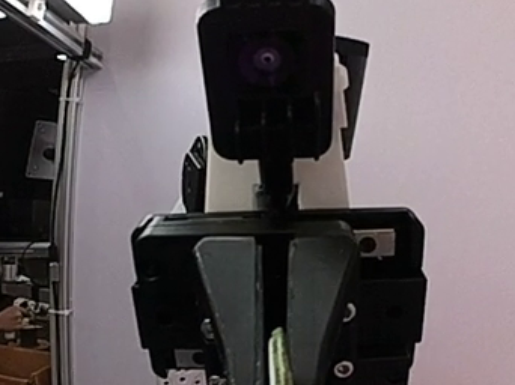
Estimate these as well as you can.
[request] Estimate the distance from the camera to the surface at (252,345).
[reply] 0.121 m
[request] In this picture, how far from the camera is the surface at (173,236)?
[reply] 0.162 m
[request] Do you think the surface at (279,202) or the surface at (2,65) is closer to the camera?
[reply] The surface at (279,202)
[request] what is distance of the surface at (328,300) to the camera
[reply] 0.133 m
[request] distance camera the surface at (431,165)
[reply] 0.798 m
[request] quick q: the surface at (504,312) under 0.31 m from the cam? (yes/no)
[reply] No
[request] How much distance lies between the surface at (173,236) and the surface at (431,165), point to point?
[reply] 0.709 m
